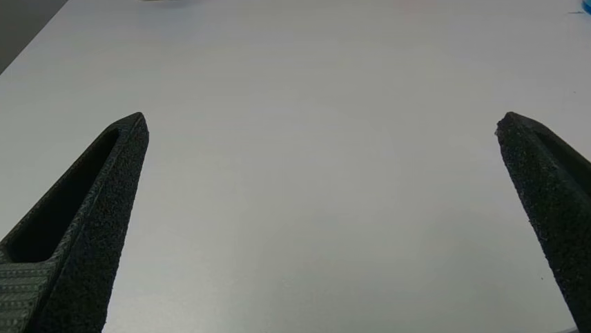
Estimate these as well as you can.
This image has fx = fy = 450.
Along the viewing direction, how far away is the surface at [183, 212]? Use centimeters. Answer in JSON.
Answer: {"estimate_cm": 28.1}
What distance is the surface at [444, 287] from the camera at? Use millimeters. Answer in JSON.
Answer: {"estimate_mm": 235}
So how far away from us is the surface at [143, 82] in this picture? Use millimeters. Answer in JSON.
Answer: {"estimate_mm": 390}
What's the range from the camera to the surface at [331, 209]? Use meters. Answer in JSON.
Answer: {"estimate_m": 0.277}
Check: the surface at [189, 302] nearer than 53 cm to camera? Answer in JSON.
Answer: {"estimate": true}
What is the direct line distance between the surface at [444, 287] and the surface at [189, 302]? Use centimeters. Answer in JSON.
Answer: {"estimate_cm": 13.3}
